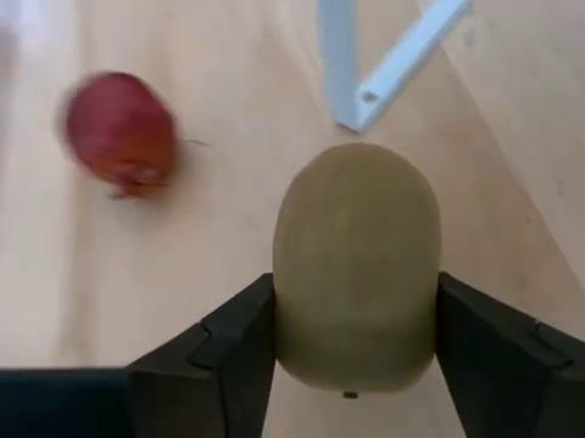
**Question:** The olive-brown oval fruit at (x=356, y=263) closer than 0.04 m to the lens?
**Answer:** no

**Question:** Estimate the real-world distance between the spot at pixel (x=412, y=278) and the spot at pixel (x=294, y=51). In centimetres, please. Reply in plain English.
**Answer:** Straight-line distance, the spot at pixel (x=412, y=278) to the spot at pixel (x=294, y=51): 16 cm.

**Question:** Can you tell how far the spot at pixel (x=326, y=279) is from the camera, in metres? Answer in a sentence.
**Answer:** From the lens, the spot at pixel (x=326, y=279) is about 0.09 m away.

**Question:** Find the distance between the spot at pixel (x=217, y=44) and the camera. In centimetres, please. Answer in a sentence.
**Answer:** Relative to the camera, the spot at pixel (x=217, y=44) sits at a depth of 22 cm.

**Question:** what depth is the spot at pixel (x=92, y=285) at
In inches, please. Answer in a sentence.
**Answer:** The spot at pixel (x=92, y=285) appears at a camera distance of 7 in.

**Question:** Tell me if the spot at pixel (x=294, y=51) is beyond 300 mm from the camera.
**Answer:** no

